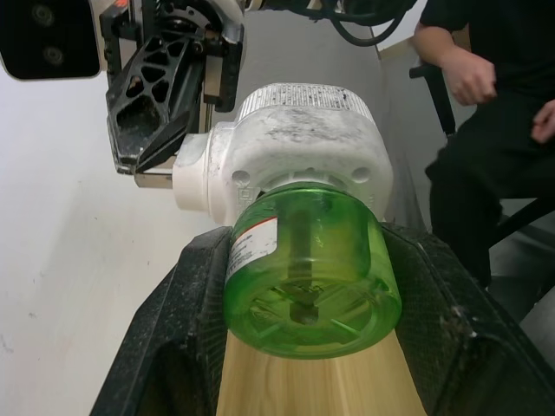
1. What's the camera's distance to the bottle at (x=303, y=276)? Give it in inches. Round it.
It's 3 inches away.
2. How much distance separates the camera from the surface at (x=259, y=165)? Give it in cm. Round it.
About 10 centimeters.
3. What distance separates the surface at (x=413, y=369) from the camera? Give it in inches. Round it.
Approximately 3 inches.
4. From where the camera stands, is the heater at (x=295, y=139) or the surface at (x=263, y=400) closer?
The heater at (x=295, y=139) is in front.
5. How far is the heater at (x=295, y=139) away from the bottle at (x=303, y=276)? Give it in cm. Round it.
My estimate is 4 centimeters.
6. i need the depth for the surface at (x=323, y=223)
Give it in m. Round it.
It's about 0.07 meters away.
